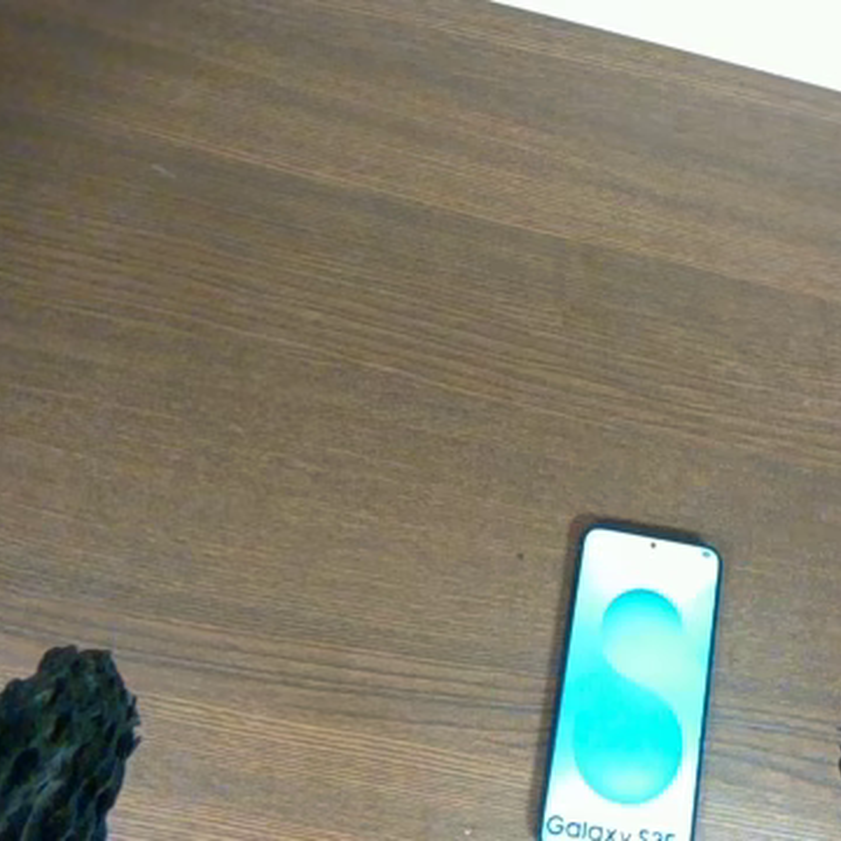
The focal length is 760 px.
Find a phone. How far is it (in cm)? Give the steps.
Pixel: (638, 650)
Edges: (562, 680), (706, 695)
Size in pixels = sqrt((706 - 562)^2 + (695 - 680)^2) = 145 px
True size: about 7.4 cm
Distance = focal length * true size / size in pixels = 760 * 7.4 / 145 = 38.8 cm
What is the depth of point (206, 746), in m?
0.356
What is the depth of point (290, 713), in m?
0.363
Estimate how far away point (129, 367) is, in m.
0.392
